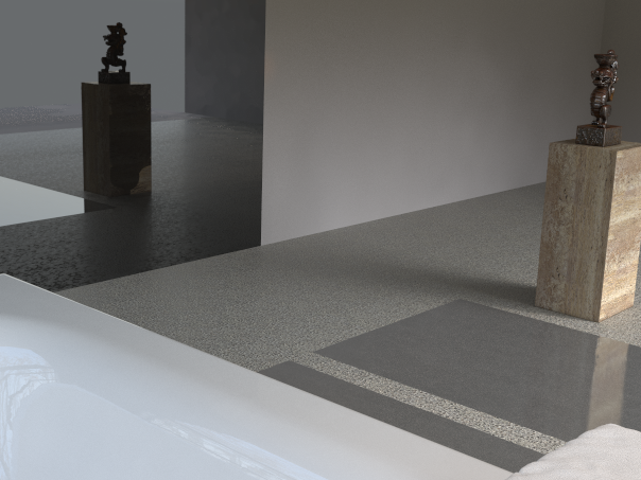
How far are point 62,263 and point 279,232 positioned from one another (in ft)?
4.31

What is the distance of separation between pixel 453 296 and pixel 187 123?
144 cm

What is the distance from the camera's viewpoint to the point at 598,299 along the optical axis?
12.4 ft

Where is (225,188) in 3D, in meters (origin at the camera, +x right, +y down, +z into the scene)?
(-0.46, -0.25, 4.57)

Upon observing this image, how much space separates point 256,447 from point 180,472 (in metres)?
0.18

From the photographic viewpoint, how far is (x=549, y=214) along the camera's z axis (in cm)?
387

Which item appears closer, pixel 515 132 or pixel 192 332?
pixel 192 332

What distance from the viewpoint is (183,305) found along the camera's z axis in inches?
151

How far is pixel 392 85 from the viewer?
5.40m

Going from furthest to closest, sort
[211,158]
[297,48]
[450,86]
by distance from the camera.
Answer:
[450,86]
[297,48]
[211,158]

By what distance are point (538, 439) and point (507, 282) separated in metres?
1.65

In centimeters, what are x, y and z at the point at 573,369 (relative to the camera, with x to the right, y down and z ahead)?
(88, 45, 329)

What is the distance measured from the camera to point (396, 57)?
5382 mm

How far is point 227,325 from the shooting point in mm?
3607

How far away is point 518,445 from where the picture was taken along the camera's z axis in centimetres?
269

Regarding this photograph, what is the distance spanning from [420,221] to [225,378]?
3816mm

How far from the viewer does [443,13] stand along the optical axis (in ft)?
18.5

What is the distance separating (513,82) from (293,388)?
5.02 metres

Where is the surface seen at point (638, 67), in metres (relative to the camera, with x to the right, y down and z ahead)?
(2.39, -1.30, 7.10)

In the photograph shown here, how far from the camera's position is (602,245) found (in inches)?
147

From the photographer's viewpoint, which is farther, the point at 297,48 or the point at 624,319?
the point at 297,48

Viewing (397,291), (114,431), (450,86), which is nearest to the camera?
(114,431)

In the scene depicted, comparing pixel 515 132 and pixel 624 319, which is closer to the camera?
pixel 624 319
